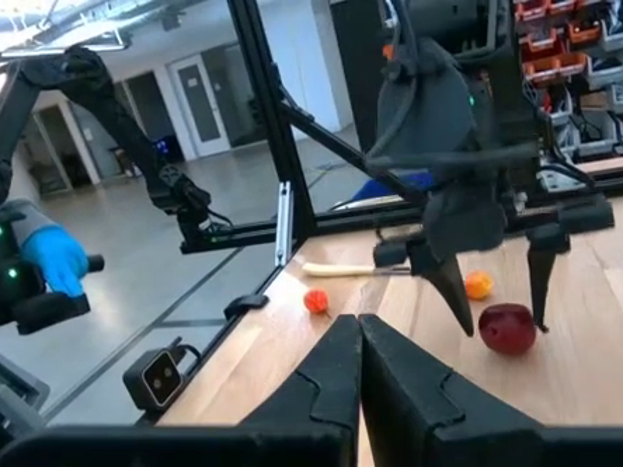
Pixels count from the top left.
To grasp the dark red fruit seen at x=507, y=327, the gripper must open about 2 inches.
The small rounded orange-and-yellow toy fruit seen at x=479, y=282 appears at a camera distance of 19 inches.
The dark red fruit seen at x=507, y=327 has a depth from the camera of 15 inches.
